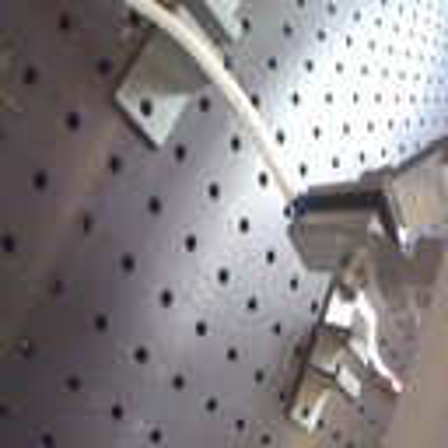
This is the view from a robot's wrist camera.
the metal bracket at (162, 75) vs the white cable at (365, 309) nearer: metal bracket
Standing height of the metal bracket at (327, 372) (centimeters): 3
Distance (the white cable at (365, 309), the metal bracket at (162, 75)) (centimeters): 19
